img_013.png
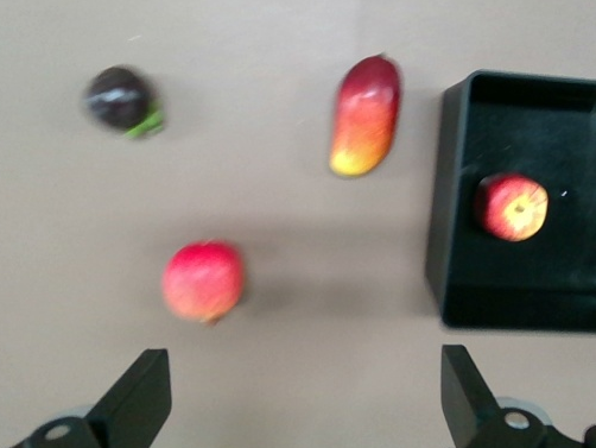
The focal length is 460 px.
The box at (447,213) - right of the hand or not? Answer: Yes.
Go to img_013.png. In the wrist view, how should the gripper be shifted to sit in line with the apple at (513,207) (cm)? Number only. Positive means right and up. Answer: [18.5, 1.3]
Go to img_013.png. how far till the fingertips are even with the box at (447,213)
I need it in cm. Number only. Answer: 27.7
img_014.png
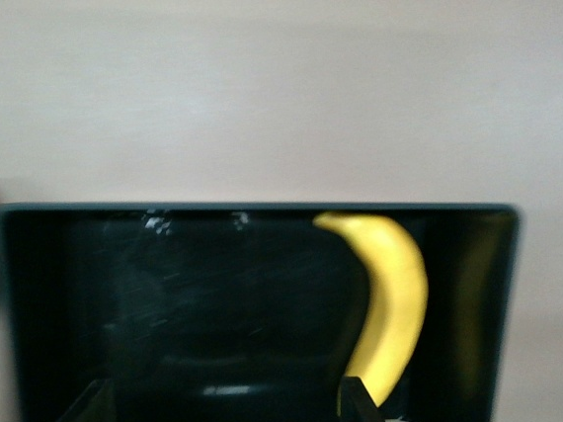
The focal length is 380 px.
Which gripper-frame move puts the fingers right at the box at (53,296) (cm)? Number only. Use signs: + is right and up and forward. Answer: [-14.0, 1.0, 12.2]
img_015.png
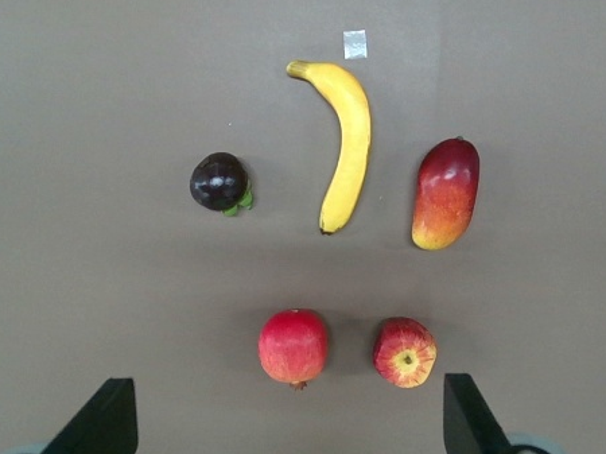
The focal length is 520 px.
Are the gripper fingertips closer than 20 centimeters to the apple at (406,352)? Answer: No.
